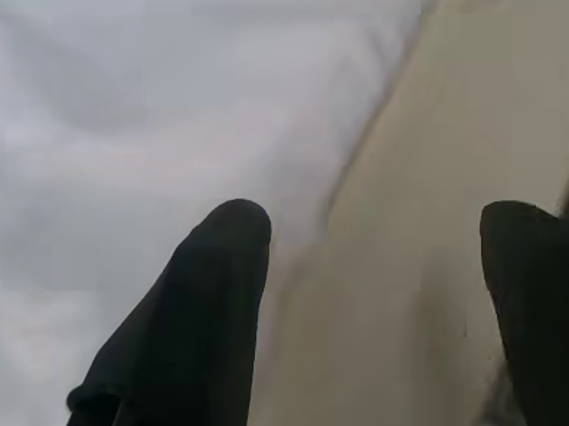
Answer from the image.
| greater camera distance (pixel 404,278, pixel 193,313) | Pixel 404,278. |
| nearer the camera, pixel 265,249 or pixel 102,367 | Pixel 102,367. |
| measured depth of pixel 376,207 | 16.1 cm. |
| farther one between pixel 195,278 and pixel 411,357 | Pixel 411,357. |
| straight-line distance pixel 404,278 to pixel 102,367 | 10.2 cm. |
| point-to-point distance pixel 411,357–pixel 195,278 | 9.0 cm. |
